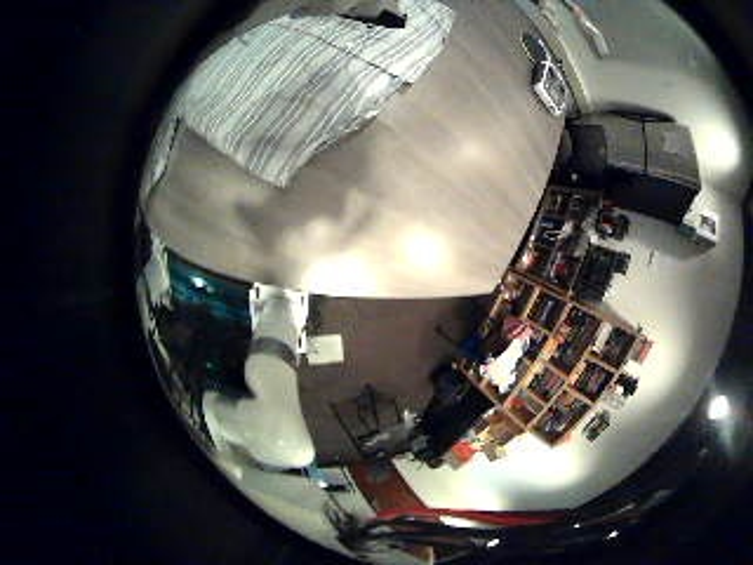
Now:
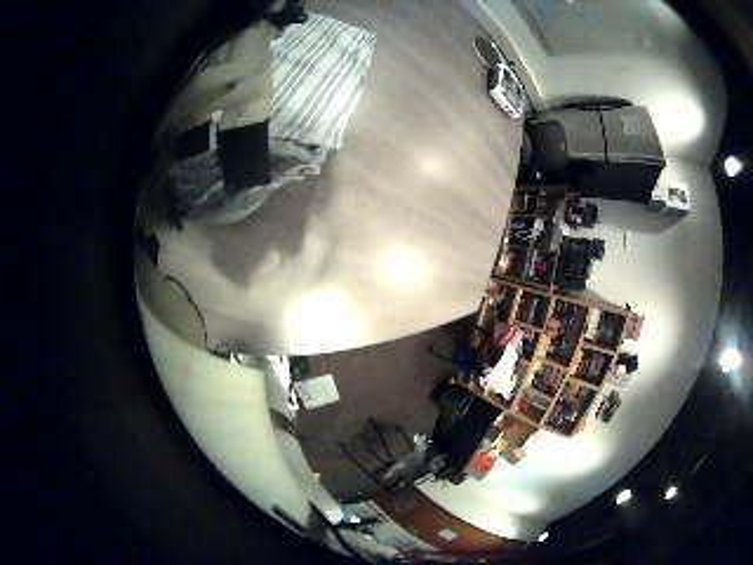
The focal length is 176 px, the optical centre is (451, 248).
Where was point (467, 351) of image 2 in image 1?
[473, 339]
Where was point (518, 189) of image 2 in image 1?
[552, 188]
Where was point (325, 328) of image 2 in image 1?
[350, 276]
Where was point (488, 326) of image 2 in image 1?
[499, 317]
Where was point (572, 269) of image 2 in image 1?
[593, 278]
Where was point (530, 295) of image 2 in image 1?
[546, 296]
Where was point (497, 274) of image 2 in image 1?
[518, 268]
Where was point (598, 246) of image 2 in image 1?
[623, 260]
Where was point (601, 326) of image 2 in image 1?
[609, 341]
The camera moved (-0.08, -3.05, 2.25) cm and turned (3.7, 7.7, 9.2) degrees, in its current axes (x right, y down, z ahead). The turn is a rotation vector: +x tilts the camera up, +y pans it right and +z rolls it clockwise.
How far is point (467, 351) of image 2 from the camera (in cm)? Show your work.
Same point in image 1: (473, 339)
Lens distortion: too large to triangulate
Depth ≈ 188.3 cm
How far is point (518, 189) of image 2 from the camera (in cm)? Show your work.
Same point in image 1: (552, 188)
Lens distortion: too large to triangulate
Depth ≈ 216.8 cm
